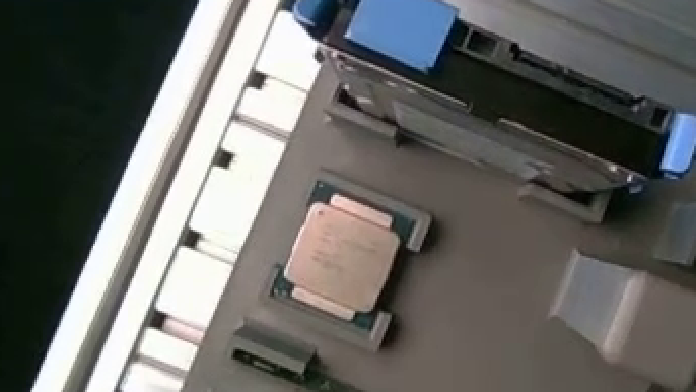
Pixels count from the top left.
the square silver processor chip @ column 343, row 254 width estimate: 4.4 centimeters
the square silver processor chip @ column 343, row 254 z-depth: 35.1 centimeters
